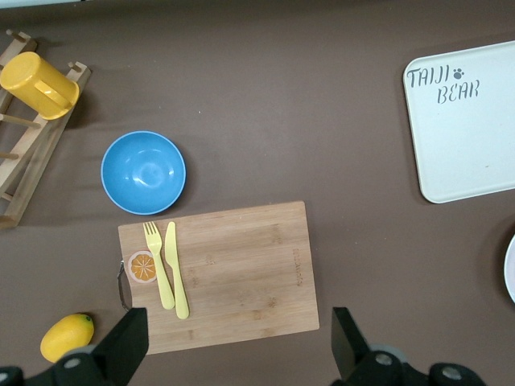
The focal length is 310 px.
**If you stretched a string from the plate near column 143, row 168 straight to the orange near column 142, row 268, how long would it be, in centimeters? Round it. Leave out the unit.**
17

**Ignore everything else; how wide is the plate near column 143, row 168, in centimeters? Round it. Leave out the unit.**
13

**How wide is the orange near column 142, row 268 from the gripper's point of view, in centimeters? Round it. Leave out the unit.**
5

